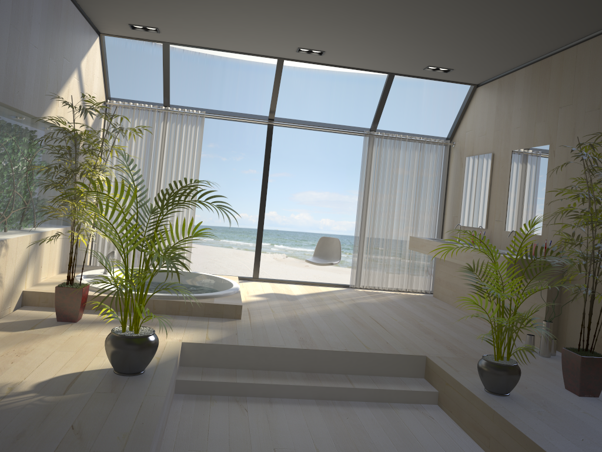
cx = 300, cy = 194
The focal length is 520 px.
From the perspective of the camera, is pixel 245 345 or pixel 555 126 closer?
pixel 245 345

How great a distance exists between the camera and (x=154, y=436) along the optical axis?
7.57 feet

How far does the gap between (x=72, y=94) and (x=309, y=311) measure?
317 centimetres

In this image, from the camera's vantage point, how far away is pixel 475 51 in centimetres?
524

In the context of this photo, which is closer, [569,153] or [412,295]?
[569,153]

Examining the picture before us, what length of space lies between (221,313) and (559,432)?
9.01 ft

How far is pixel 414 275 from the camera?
275 inches

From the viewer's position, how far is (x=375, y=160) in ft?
22.6

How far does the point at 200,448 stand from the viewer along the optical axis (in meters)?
2.73

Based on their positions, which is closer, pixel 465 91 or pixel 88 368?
pixel 88 368

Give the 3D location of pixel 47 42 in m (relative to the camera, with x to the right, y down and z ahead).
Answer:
(-2.10, -1.26, 4.31)

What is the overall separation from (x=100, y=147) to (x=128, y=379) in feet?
6.75

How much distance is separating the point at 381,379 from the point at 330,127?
3.80m

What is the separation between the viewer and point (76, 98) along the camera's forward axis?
527 centimetres

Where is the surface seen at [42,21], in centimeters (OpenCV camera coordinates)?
(-207, -138, 416)

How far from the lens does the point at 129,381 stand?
2862mm

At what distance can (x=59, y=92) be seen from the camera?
15.5ft

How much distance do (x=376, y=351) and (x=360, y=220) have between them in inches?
118

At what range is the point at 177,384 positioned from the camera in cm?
344

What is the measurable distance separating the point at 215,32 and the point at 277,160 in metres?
11.7

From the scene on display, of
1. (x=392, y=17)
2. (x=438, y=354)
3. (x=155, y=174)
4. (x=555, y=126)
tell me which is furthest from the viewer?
(x=155, y=174)

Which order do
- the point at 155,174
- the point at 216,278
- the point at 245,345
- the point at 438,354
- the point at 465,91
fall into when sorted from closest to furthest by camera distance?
the point at 245,345
the point at 438,354
the point at 216,278
the point at 155,174
the point at 465,91

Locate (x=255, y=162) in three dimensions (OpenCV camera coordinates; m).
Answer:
(-1.49, -1.07, 17.03)
